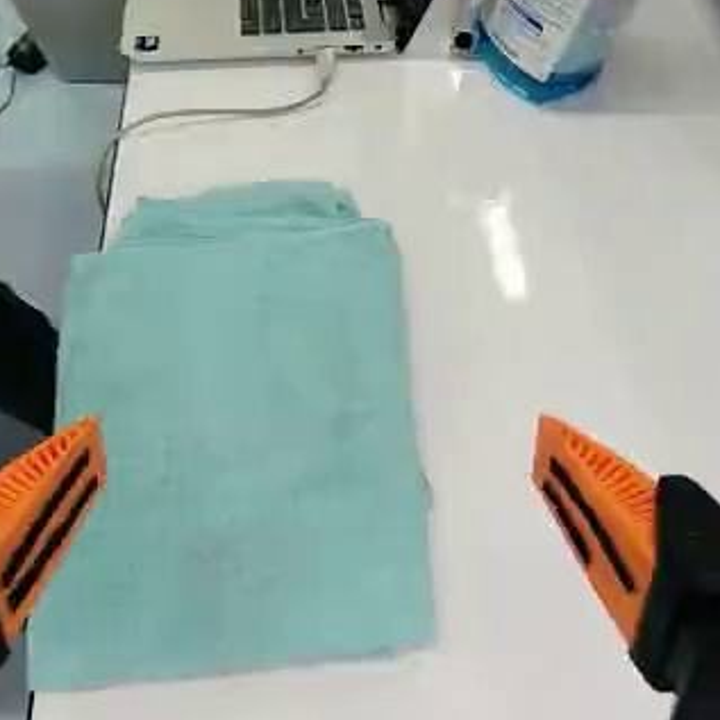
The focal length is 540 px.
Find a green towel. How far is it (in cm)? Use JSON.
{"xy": [250, 539], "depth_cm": 25.6}
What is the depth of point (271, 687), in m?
0.234
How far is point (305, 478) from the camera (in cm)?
27.1
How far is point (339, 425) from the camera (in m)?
0.286
